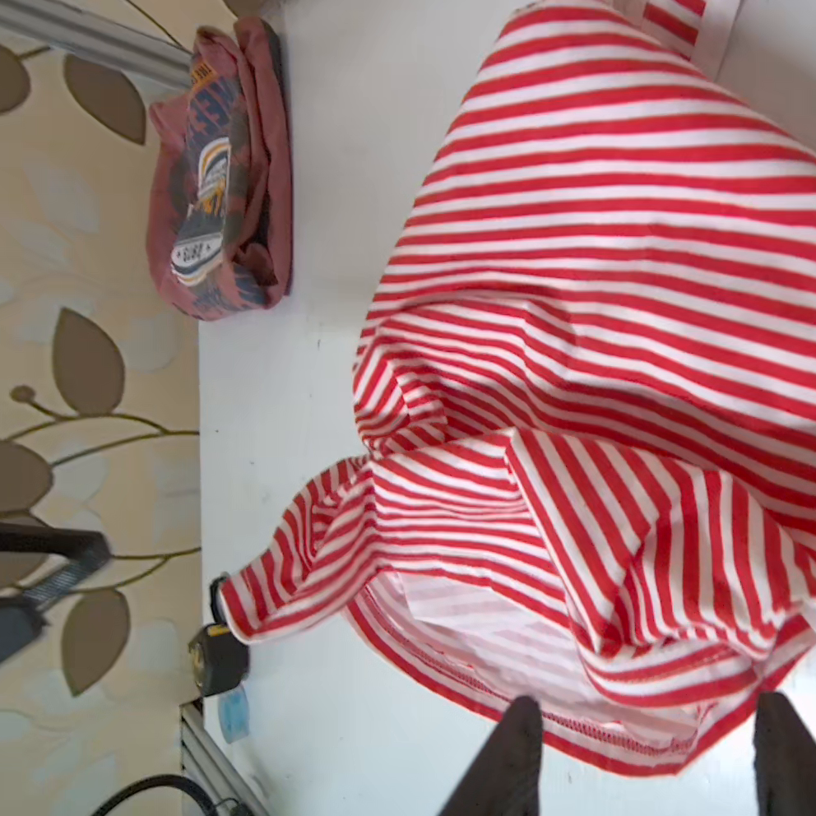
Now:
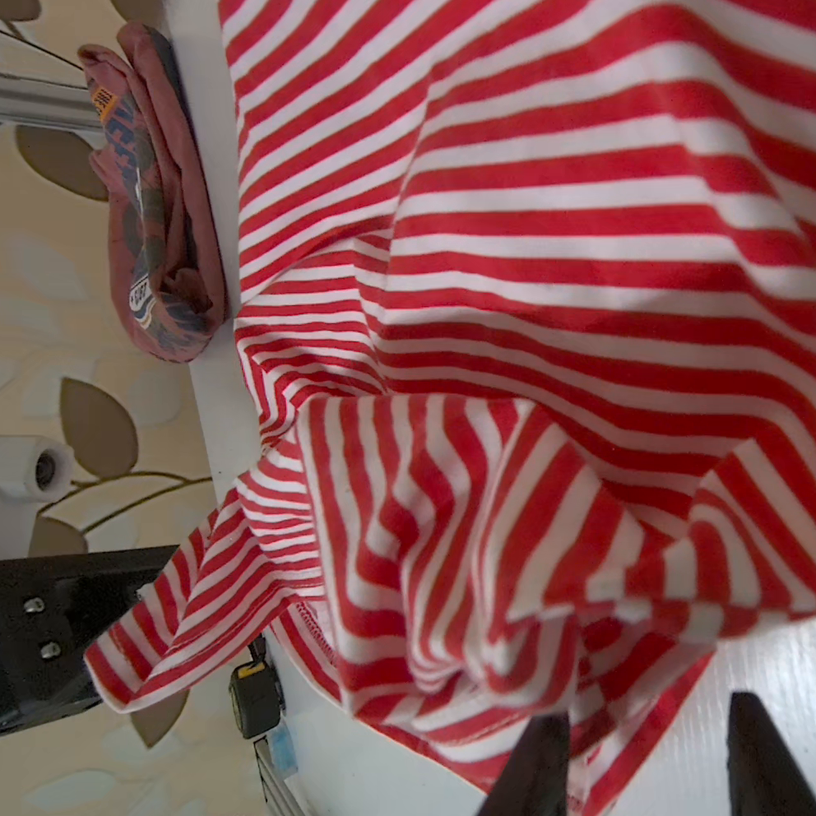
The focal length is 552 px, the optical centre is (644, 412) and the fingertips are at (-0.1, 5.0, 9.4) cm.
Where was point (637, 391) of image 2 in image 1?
[786, 476]
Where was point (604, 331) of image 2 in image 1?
[767, 434]
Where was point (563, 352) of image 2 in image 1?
[729, 438]
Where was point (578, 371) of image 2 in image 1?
[740, 453]
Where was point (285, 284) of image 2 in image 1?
[438, 313]
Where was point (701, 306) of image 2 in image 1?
out of view
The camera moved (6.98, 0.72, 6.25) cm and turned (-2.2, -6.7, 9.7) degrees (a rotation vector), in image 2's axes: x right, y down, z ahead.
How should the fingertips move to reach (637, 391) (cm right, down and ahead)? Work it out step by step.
In image 1: (786, 476)
Lens distortion: small
Corrected for the turn = (786, 476) rotated by (2.2, 6.7, -9.7) degrees = (864, 425)
Shift in x = 864 − 637 = 227 px
Pixels from centre = 864 − 644 = 220 px
Depth = (focal length × move right − pixels from centre × move ahead) / shift = (552 × 6.98 − 220 × 6.25) / 227 = (3852.96 − 1375) / 227 = 2477.96 / 227 = 10.9 cm
Right of the camera = (x − centre x) × depth / focal length = (637 − 644) × 10.9 / 552 = -0.1 cm
Down from the camera = (y − centre y) × depth / focal length = (391 − 412) × 10.9 / 552 = -0.4 cm
From the fingertips = (right, down, depth) − fingertips = (-0.1, -0.4, 10.9) − (-0.1, 5.0, 9.4) = (0.0, -5.4, 1.5) cm
Is that point where the fingertips would close? no
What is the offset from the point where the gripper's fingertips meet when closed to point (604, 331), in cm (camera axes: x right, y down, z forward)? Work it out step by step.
In image 1: (767, 434)
Lens distortion: small
Corrected for the turn = (767, 434) rotated by (2.2, 6.7, -9.7) degrees = (837, 386)
Shift in x = 837 − 604 = 233 px
Pixels from centre = 837 − 644 = 193 px
Depth = (focal length × move right − pixels from centre × move ahead) / shift = (552 × 6.98 − 193 × 6.25) / 233 = (3852.96 − 1206.25) / 233 = 2646.71 / 233 = 11.4 cm
Right of the camera ≈ -0.8 cm
Down from the camera ≈ -1.5 cm
From the fingertips = (right, down, depth) − fingertips = (-0.8, -1.5, 11.4) − (-0.1, 5.0, 9.4) = (-0.7, -6.5, 2.0) cm
Is that point where the fingertips would close? no
